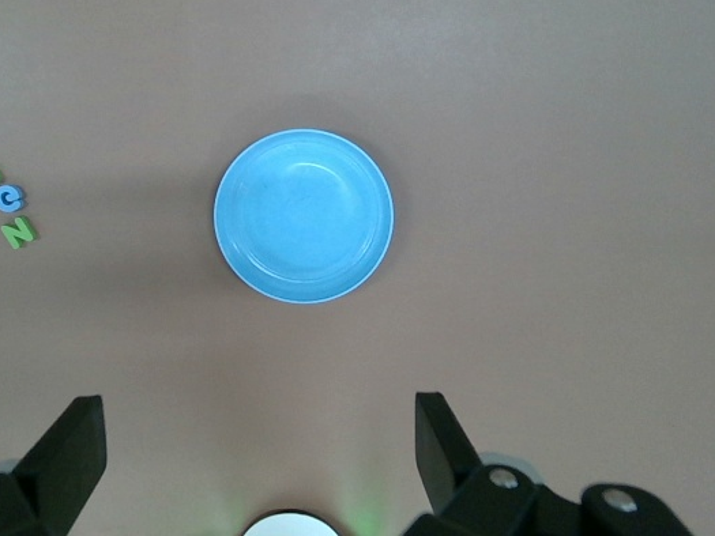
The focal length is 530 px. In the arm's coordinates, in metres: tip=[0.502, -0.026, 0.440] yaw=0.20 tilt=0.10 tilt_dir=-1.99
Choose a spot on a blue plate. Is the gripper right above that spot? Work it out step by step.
Blue plate: pixel (305, 210)
Spot straight below the gripper: (304, 187)
Offset right in the picture: about 0.002 m
Offset up in the picture: about -0.026 m
Picture right, in the arm's axes = (cos(yaw), sin(yaw)) = (cos(0.20), sin(0.20)) = (0.980, 0.199)
Picture up, in the arm's axes = (-sin(yaw), cos(yaw)) = (-0.199, 0.980)
Move = offset right * picture right + offset up * picture up = 0.002 * (0.980, 0.199) + (-0.026) * (-0.199, 0.980) = (0.007, -0.025) m
New position = tip + move = (0.502, -0.026) + (0.007, -0.025) = (0.509, -0.051) m
Length of the move = sqrt(0.007^2 + (-0.025)^2) = 0.026 m
Lined up (within 0.02 m)? 0.026 >= 0.02, so no
